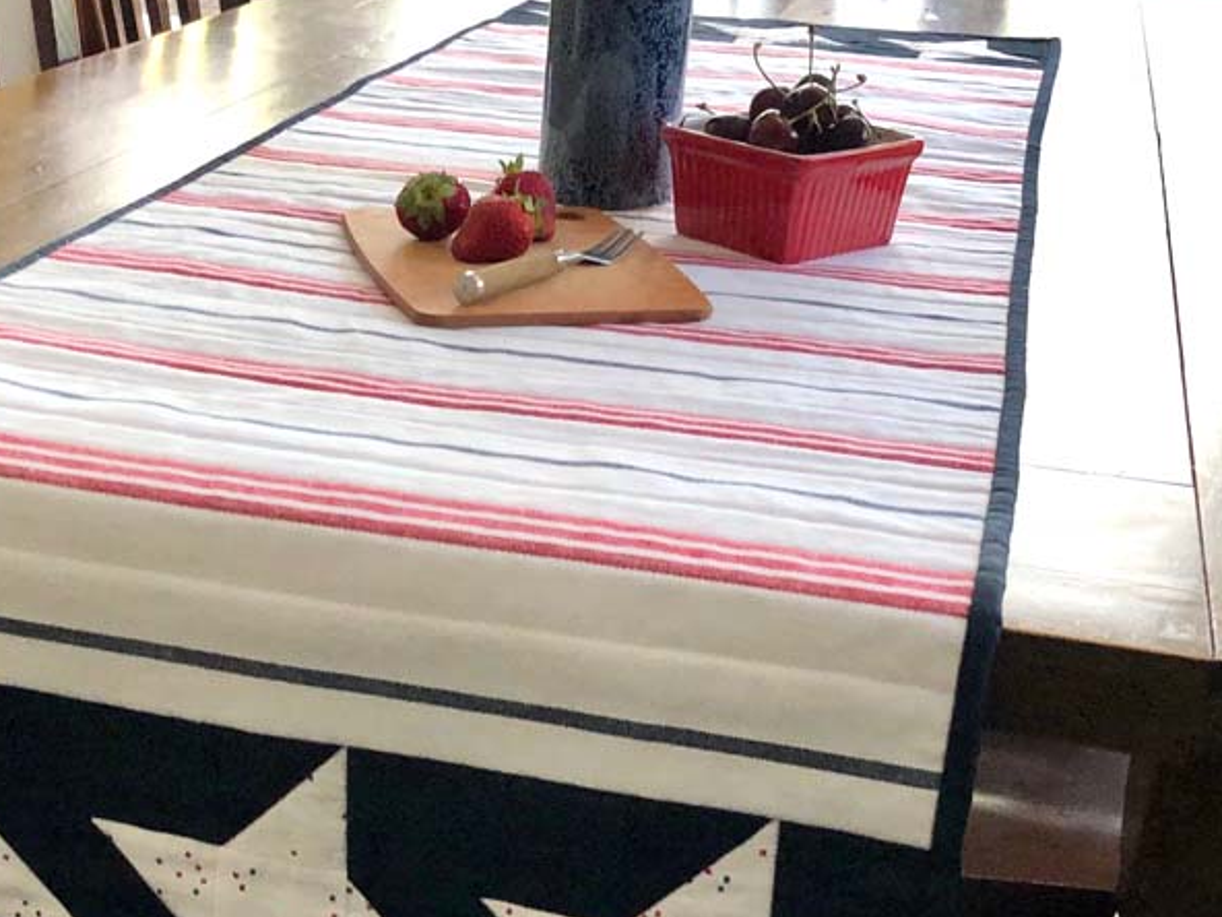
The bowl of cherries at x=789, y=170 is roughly 0.10 m across.
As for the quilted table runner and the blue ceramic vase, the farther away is the blue ceramic vase.
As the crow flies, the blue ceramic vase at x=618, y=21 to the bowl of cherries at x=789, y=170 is 0.13 m.
